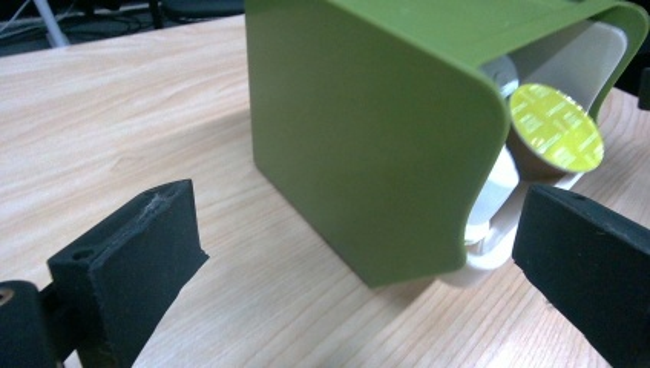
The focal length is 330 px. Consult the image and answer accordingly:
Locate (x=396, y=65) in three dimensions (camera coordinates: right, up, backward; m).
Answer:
(0.023, 0.038, -0.106)

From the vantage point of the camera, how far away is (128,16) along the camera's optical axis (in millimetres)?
1725

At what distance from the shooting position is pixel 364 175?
0.466ft

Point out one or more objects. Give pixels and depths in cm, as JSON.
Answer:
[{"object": "yellow-lidded capsule", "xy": [557, 129], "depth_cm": 16.1}, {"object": "green box", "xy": [368, 129], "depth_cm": 12.8}]

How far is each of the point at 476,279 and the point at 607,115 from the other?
0.335 meters

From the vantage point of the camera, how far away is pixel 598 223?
60 mm

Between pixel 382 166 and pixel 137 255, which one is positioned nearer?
pixel 137 255

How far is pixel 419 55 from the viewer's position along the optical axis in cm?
9.8

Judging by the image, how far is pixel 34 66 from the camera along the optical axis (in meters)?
0.292

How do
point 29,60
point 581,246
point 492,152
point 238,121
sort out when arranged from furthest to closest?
point 29,60 → point 238,121 → point 492,152 → point 581,246

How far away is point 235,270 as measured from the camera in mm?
181

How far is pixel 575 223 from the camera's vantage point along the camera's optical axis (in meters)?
0.064

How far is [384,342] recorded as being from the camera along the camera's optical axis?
16.3 centimetres

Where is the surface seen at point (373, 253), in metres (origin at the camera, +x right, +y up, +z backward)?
(0.023, -0.034, -0.162)

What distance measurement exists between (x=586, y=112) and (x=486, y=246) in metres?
0.112

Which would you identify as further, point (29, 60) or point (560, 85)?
point (29, 60)

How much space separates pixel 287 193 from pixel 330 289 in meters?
0.065

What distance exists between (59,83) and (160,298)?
0.301m
